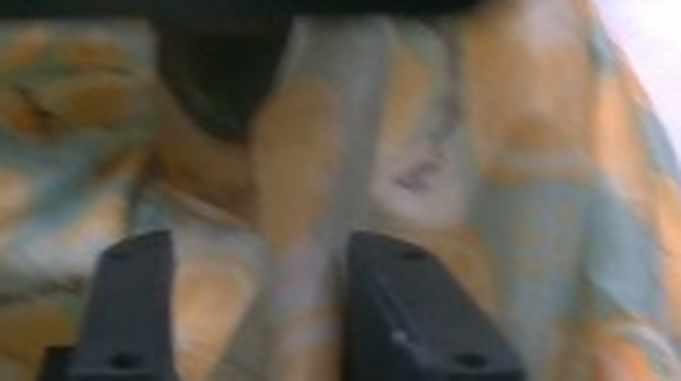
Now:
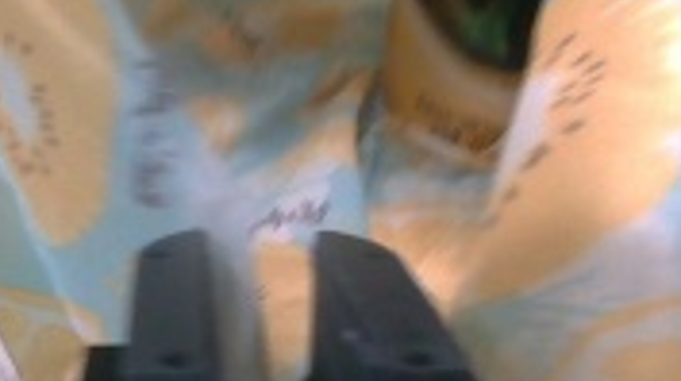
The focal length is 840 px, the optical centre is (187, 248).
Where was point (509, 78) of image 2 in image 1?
[244, 150]
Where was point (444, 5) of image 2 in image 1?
[182, 91]
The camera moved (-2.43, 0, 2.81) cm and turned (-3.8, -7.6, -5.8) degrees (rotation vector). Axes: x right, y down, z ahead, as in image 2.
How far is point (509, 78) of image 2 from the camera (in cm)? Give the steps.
In image 1: (244, 150)
Lens distortion: small
With the camera's turn undone = (244, 150) rotated by (3.8, 7.6, 5.8) degrees = (371, 103)
Disparity in x = 371 - 509 = -138 px
Pixels from centre = 371 - 187 = 184 px
Depth = (focal length * move right - pixels from centre * move ahead) / disparity = (840 * (-2.43) - 184 * 2.81) / (-138) = (-2041.2 - 517.04) / (-138) = -2558.24 / (-138) = 18.5 cm
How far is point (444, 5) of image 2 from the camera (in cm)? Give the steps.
In image 1: (182, 91)
Lens distortion: small
With the camera's turn undone = (182, 91) rotated by (3.8, 7.6, 5.8) degrees = (314, 37)
Disparity in x = 314 - 444 = -130 px
Pixels from centre = 314 - 187 = 127 px
Depth = (focal length * move right - pixels from centre * move ahead) / disparity = (840 * (-2.43) - 127 * 2.81) / (-130) = (-2041.2 - 356.87) / (-130) = -2398.07 / (-130) = 18.4 cm
